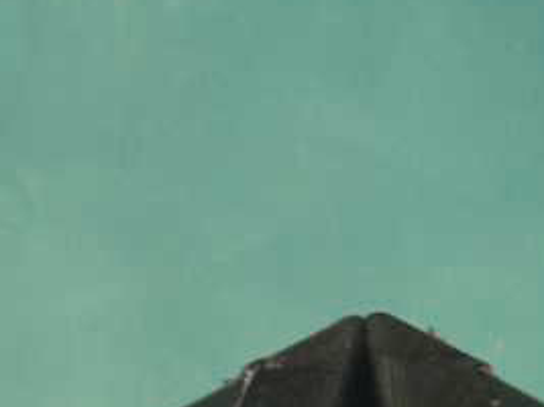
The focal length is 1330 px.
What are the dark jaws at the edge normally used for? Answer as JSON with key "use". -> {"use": "gripping objects"}
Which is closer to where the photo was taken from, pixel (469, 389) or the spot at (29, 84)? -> Pixel (469, 389) is the nearer one.
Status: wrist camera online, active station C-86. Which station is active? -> Station C-86
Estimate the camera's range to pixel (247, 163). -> The camera is 36.4 centimeters from pixel (247, 163).
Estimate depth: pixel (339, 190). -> Looks like 36.6 centimeters.
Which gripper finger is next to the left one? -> The right gripper finger is next to the left one.
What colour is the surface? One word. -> Green
